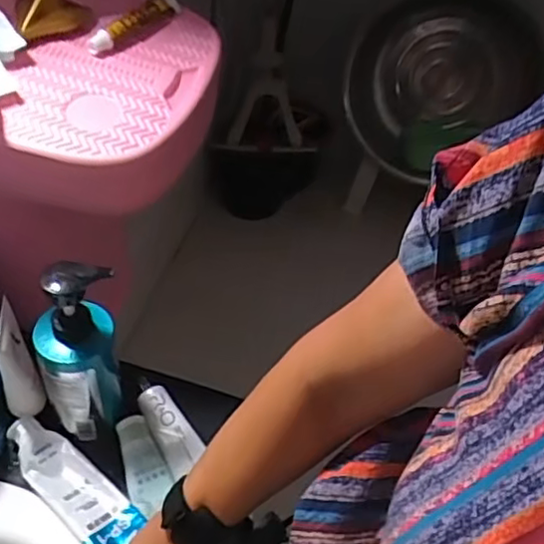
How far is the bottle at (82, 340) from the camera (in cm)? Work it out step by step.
Edges: (69, 261), (82, 441)
True size ≈ 16.9 cm
Size in the image = √((82 - 69)² + (441 - 261)²) = 180 px
Focal length ≈ 640 px
Distance from the camera = focal length × true size / size in the image = 640 × 16.9 / 180 = 60.1 cm
